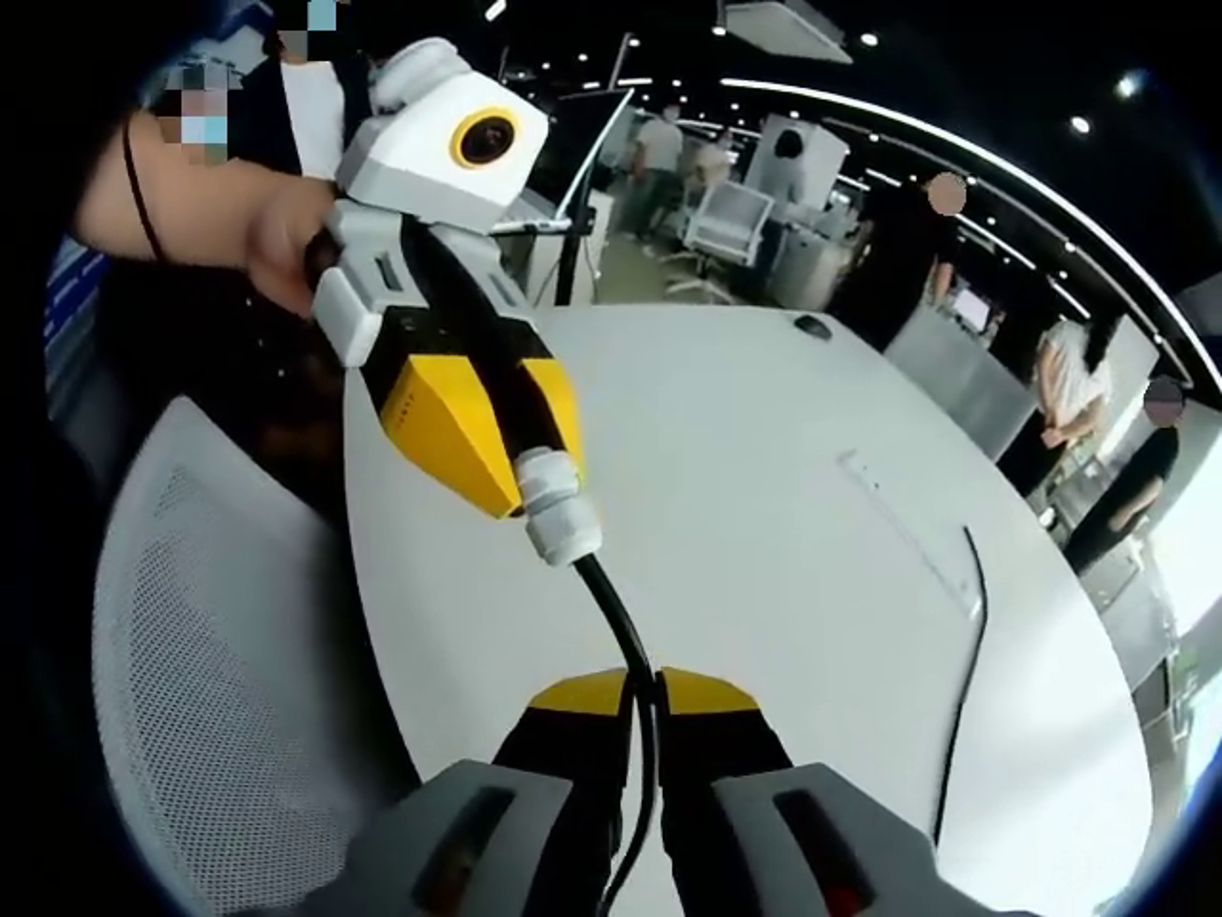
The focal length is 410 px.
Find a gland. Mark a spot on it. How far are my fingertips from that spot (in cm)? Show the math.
Where the fingertips would meet: at (641, 660), depth ≈ 12.5 cm
Gland: at (554, 509), depth ≈ 10.2 cm
Ahead = object depth - fingertip depth = 10.2 - 12.5 = -2.3 cm
Right of the fingertips ≈ -2.3 cm
Down from the fingertips ≈ -5.3 cm
Total distance = sqrt(ahead^2 + right^2 + down^2) = sqrt((-2.3)^2 + (-2.3)^2 + (-5.3)^2) = 6.2 cm
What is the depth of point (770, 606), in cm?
32.8
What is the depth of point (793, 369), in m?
0.67
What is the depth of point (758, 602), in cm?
32.9
